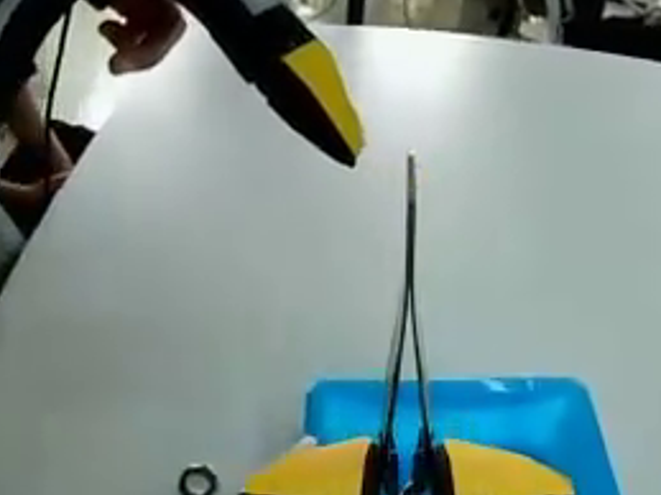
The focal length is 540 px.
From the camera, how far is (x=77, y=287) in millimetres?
322

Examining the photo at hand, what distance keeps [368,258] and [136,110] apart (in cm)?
30.1

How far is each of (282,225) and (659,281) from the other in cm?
27.8

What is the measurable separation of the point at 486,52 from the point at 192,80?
1.280 feet

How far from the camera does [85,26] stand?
2880 millimetres

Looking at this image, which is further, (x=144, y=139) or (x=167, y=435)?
(x=144, y=139)

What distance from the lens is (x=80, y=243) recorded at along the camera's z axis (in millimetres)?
354

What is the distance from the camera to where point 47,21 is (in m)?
0.173

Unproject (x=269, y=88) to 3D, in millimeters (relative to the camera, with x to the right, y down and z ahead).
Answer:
(-24, -60, 198)

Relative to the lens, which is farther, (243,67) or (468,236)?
(468,236)

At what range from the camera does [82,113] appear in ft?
6.599

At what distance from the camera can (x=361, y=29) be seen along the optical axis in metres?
0.717

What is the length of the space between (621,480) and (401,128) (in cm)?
36.3

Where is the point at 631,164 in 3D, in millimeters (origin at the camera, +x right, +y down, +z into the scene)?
(294, -79, 466)

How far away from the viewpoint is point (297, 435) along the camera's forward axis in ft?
0.837

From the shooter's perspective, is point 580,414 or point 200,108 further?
point 200,108

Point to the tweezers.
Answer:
[409,317]

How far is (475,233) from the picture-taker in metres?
0.379
